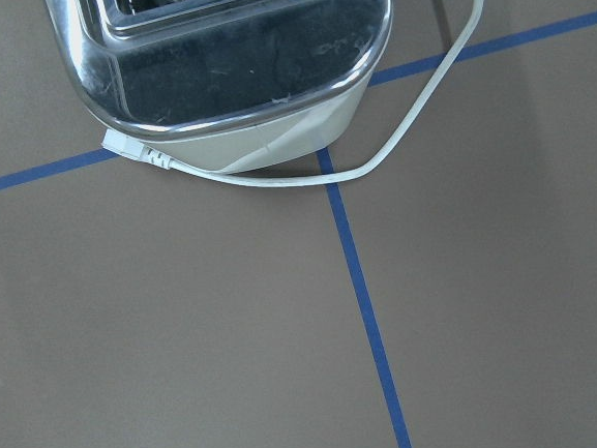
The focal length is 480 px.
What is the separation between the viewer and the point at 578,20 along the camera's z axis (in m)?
0.39

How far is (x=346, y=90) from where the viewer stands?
216 millimetres

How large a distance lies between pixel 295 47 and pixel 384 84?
20.0 centimetres

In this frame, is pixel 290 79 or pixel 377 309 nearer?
pixel 290 79

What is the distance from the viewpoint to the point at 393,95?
0.39m

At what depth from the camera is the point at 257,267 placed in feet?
1.29

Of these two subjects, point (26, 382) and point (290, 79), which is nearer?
point (290, 79)

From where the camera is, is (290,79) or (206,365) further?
(206,365)

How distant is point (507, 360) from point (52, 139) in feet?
1.36

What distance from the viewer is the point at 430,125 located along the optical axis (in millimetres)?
392

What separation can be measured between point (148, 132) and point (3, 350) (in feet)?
0.96

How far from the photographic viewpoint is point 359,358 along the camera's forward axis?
15.49 inches

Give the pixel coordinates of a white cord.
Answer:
(381, 156)

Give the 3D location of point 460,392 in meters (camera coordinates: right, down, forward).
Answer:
(0.133, 0.138, 0.392)

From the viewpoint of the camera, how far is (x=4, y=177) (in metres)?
0.40

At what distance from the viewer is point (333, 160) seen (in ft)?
1.29

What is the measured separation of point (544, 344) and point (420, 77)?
0.791ft

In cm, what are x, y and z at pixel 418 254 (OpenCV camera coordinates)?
(9.8, 2.5, 39.3)
